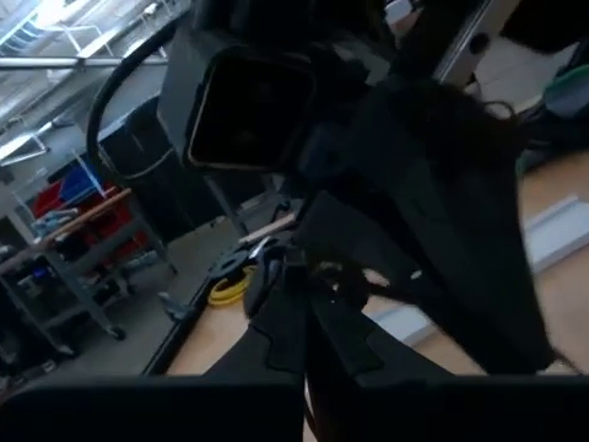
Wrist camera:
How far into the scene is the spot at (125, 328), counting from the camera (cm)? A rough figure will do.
314
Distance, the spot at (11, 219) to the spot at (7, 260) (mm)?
2085
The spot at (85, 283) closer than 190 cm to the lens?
no
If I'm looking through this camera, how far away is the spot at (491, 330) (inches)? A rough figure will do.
4
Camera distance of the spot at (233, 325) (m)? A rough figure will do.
0.47
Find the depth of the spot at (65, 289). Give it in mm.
3186
